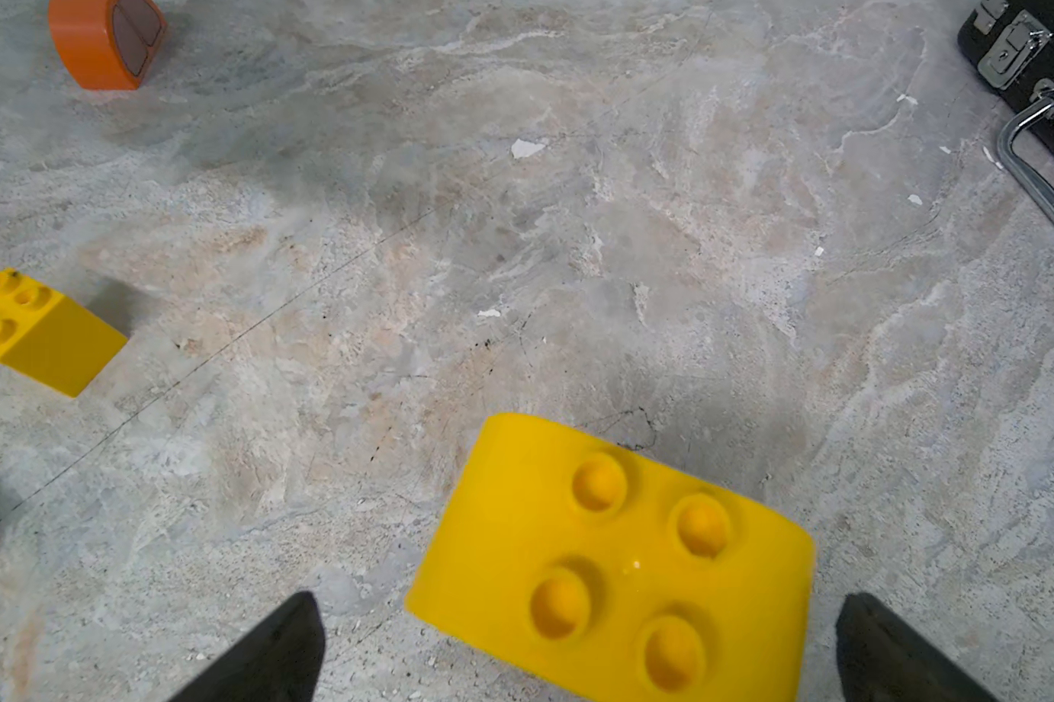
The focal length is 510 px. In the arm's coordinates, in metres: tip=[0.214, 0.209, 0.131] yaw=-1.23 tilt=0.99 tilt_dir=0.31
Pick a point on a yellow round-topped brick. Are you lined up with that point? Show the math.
Yellow round-topped brick: pixel (612, 594)
Where the gripper would land, going straight down: (577, 625)
Gap right in the picture ≈ 0.004 m
Gap up in the picture ≈ 0.003 m
Picture right, in the arm's axes = (cos(yaw), sin(yaw)) = (cos(-1.23), sin(-1.23)) = (0.334, -0.942)
Picture up, in the arm's axes = (-sin(yaw), cos(yaw)) = (0.942, 0.334)
Move = gap right * picture right + gap up * picture up = 0.004 * (0.334, -0.942) + 0.003 * (0.942, 0.334) = (0.004, -0.003) m
New position = tip + move = (0.214, 0.209) + (0.004, -0.003) = (0.218, 0.206) m
Distance to move = sqrt(0.004^2 + (-0.003)^2) = 0.005 m
Lined up (within 0.02 m)? 0.005 < 0.02, so yes
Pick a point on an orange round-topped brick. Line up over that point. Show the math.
Orange round-topped brick: pixel (104, 35)
Where the gripper would land, going straight down: (577, 625)
Gap right in the picture ≈ -0.276 m
Gap up in the picture ≈ 0.285 m
Picture right, in the arm's axes = (cos(yaw), sin(yaw)) = (cos(-1.23), sin(-1.23)) = (0.334, -0.942)
Picture up, in the arm's axes = (-sin(yaw), cos(yaw)) = (0.942, 0.334)
Move = gap right * picture right + gap up * picture up = -0.276 * (0.334, -0.942) + 0.285 * (0.942, 0.334) = (0.176, 0.355) m
New position = tip + move = (0.214, 0.209) + (0.176, 0.355) = (0.390, 0.564) m
Distance to move = sqrt(0.176^2 + 0.355^2) = 0.396 m
Lined up before moving (within 0.02 m)? 0.396 >= 0.02, so no
